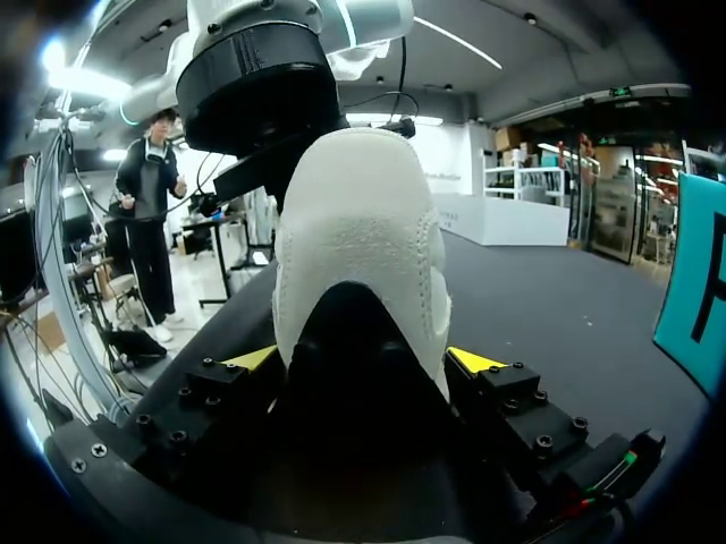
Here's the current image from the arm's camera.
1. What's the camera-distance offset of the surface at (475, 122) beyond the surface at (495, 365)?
157.2 in
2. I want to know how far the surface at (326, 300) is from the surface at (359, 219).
1.1 in
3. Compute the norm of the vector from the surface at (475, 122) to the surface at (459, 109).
17.7 in
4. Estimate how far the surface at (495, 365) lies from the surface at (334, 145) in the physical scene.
4.2 in
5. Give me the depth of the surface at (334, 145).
3.2 in
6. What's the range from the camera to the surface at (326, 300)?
3.0 in
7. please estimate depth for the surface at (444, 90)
151.2 in
